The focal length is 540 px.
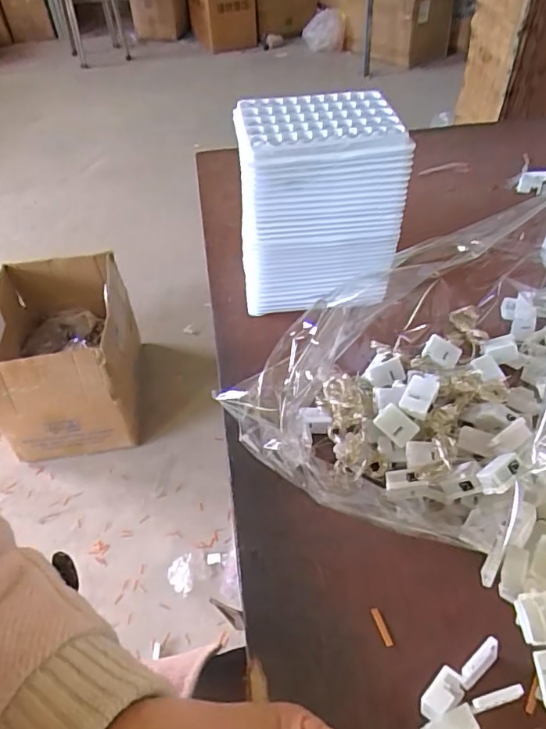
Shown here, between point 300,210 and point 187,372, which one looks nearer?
point 300,210

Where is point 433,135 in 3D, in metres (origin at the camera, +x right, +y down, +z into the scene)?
(0.231, -0.329, 0.773)

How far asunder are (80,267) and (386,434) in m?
1.106

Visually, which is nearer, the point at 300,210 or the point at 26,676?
the point at 26,676

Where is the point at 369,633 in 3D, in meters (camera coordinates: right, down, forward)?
(0.057, 0.159, 0.317)

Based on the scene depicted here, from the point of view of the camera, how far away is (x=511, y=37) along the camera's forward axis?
1163 millimetres

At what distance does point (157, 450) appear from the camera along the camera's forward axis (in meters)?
1.257

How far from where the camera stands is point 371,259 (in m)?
0.476

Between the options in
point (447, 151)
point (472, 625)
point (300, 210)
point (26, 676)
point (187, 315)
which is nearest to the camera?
point (26, 676)

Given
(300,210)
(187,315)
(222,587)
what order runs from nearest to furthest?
(300,210), (222,587), (187,315)

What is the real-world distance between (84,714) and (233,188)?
540 mm

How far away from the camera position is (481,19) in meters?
1.281

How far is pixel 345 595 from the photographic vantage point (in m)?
0.330

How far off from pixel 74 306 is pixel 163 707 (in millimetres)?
1281

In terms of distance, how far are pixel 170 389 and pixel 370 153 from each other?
1.148 m

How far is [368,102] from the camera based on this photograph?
45.2 centimetres

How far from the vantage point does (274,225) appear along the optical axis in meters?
0.440

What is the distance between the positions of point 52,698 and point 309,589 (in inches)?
6.06

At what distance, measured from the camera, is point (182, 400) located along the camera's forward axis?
146.4 centimetres

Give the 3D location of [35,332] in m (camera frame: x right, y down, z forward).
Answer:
(-0.606, -0.083, 1.371)

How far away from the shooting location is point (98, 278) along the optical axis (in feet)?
4.342

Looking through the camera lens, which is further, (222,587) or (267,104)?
(222,587)

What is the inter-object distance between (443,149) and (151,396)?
986 mm
